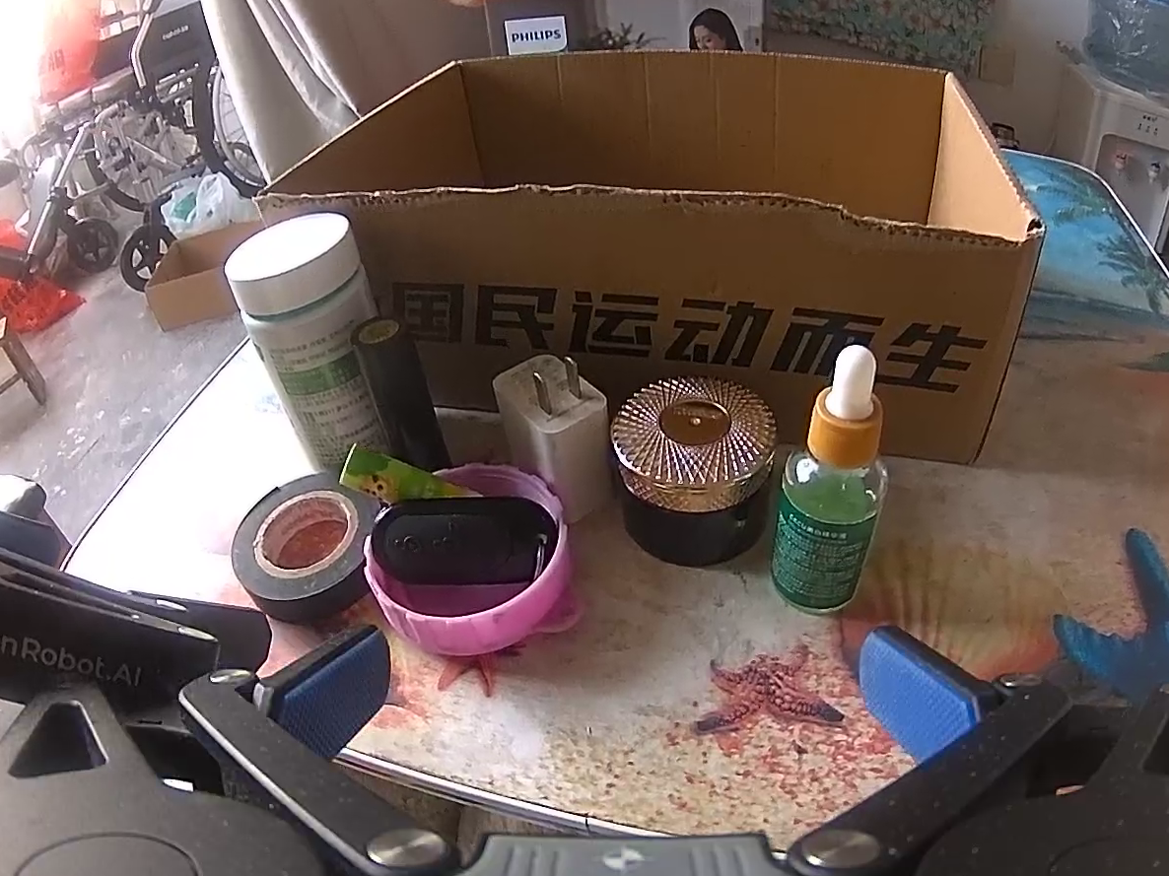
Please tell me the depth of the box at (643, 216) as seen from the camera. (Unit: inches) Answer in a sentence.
The camera sees the box at (643, 216) at a depth of 9.6 in.

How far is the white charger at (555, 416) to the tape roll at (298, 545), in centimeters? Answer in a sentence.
The Euclidean distance from the white charger at (555, 416) to the tape roll at (298, 545) measures 12.4 cm.

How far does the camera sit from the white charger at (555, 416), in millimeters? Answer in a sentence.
From the lens, the white charger at (555, 416) is about 262 mm away.

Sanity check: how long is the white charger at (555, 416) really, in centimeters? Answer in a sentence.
Lengthwise, the white charger at (555, 416) comes in at around 6.5 cm.

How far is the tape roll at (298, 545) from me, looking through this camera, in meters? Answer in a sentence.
In camera coordinates, the tape roll at (298, 545) has a depth of 0.284 m.

